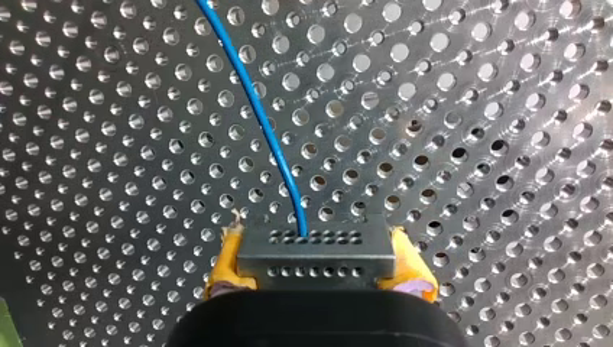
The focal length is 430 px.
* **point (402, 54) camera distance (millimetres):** 226
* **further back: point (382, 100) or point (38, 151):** point (38, 151)
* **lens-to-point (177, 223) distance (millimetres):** 283
